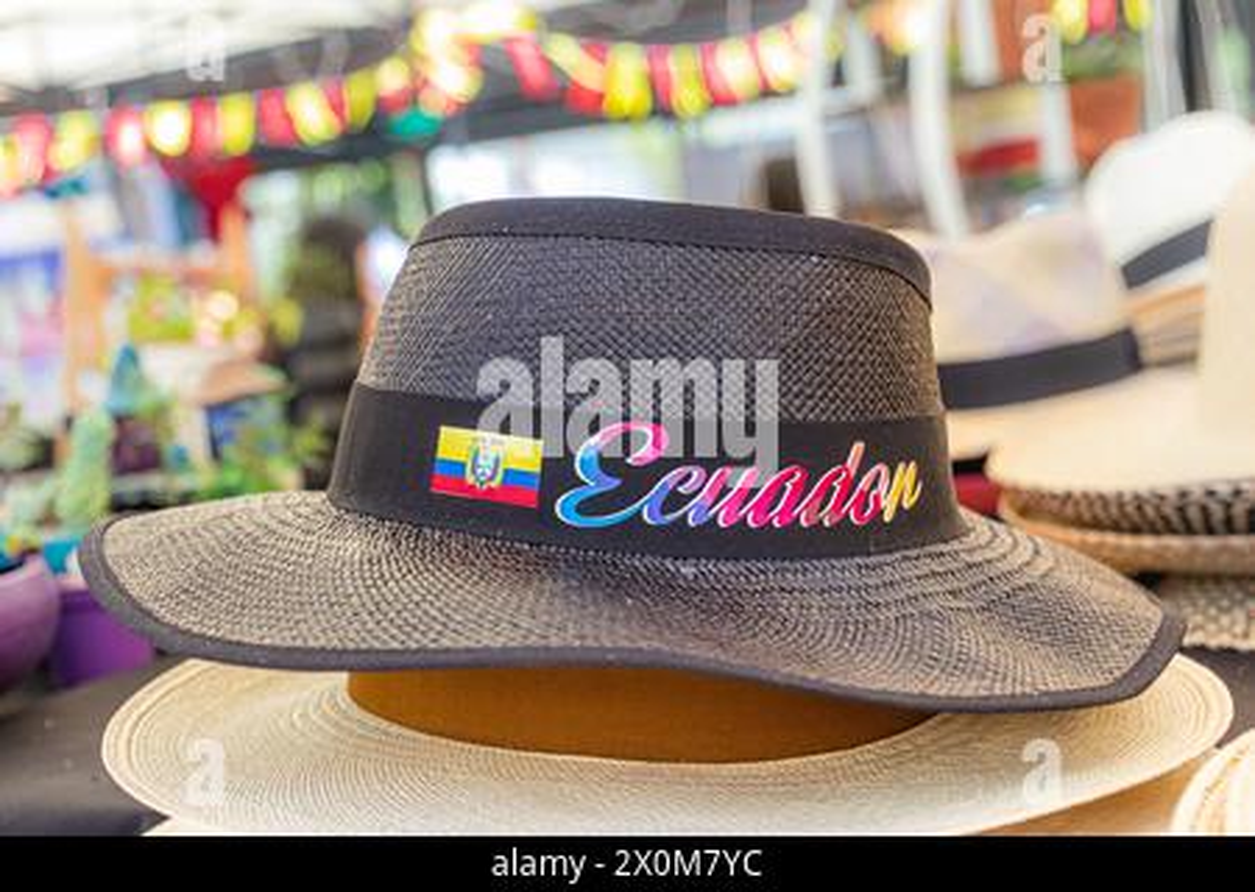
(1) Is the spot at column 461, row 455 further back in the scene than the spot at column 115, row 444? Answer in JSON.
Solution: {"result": false}
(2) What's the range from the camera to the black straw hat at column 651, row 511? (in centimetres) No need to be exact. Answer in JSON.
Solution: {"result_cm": 59}
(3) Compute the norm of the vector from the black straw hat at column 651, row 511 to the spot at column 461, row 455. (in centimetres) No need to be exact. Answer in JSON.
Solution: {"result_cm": 6}
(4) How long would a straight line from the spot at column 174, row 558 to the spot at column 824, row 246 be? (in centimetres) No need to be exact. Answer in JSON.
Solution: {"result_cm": 22}
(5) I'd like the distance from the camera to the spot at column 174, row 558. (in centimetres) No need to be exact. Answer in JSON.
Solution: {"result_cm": 61}
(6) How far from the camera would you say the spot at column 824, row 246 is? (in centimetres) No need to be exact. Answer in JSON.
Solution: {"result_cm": 61}
